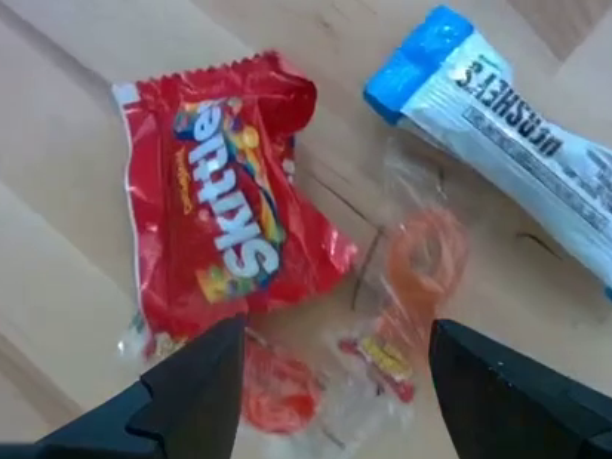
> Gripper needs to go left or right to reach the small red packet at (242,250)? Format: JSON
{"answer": "left"}
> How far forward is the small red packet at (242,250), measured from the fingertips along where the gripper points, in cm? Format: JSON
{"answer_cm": 2.9}
